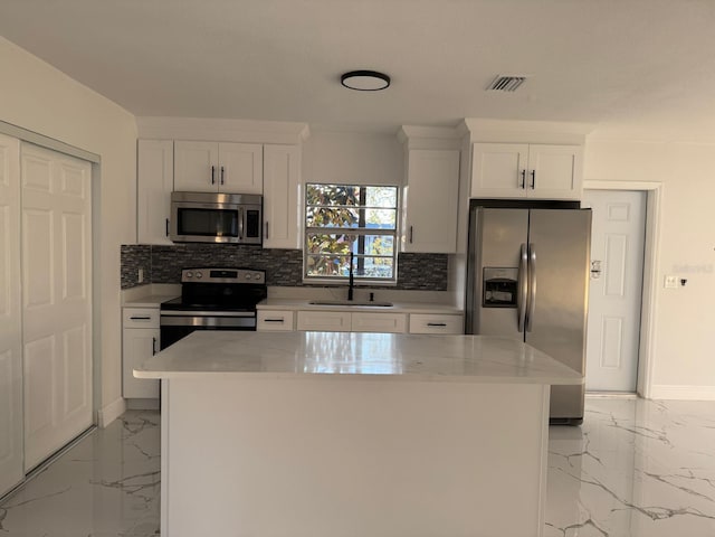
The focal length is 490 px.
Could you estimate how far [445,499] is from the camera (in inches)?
84.0

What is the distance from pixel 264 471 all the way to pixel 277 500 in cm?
14

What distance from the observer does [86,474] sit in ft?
9.52

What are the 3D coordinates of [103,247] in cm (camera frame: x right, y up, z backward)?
(-181, 15, -352)

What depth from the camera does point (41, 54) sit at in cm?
267

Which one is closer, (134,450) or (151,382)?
(134,450)

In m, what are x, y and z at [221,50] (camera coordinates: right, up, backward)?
(-0.70, 1.12, -2.56)

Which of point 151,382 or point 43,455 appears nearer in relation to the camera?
point 43,455

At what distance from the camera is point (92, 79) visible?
309 cm

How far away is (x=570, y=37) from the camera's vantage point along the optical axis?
229 centimetres

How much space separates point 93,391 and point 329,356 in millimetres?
2307

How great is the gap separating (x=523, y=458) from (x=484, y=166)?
2.43 m

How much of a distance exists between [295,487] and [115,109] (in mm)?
3044

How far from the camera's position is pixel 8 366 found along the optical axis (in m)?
2.58

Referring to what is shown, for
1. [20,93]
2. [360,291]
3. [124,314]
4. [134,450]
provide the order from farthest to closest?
[360,291] → [124,314] → [134,450] → [20,93]

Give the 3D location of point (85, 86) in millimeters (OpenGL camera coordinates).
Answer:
(-1776, 1185, -3227)

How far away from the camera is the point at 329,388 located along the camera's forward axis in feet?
6.87

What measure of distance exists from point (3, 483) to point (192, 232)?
6.94 ft

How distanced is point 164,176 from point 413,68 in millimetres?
2366

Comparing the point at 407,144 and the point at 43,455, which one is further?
the point at 407,144

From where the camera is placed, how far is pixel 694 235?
445 cm

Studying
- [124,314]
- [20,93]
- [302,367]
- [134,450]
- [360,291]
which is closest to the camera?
[302,367]

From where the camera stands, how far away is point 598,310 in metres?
4.54
